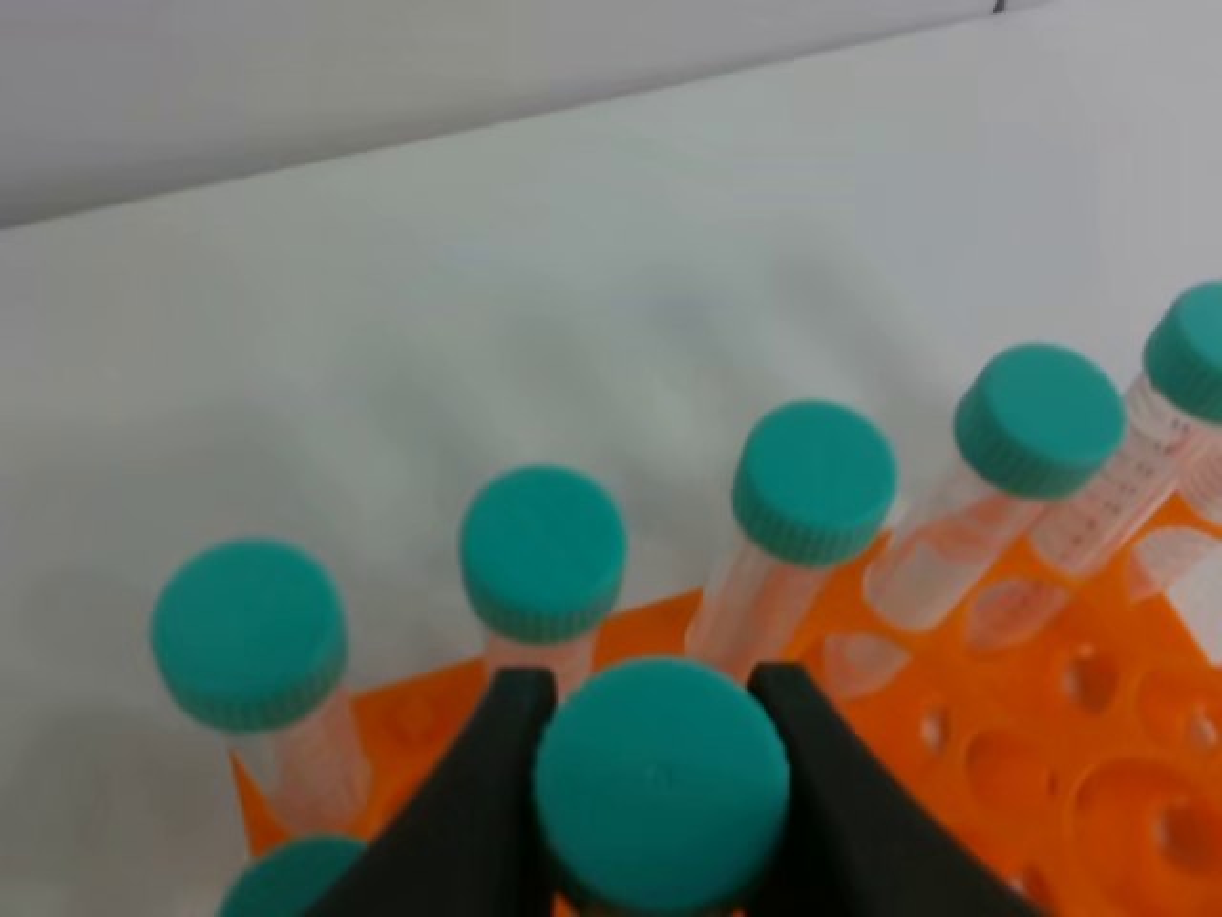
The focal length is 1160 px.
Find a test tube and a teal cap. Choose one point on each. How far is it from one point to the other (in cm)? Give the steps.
Test tube: at (249, 635), depth ≈ 13.3 cm
Teal cap: at (659, 765), depth ≈ 9.5 cm
Difference in the image plane ≈ 4.6 cm
Depth difference = 13.3 - 9.5 = 3.8 cm
Distance = sqrt(difference in the image plane^2 + depth difference^2) = sqrt(4.6^2 + 3.8^2) = 6.0 cm
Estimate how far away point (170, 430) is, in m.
0.276
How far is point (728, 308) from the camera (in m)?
0.321
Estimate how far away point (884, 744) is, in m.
0.209
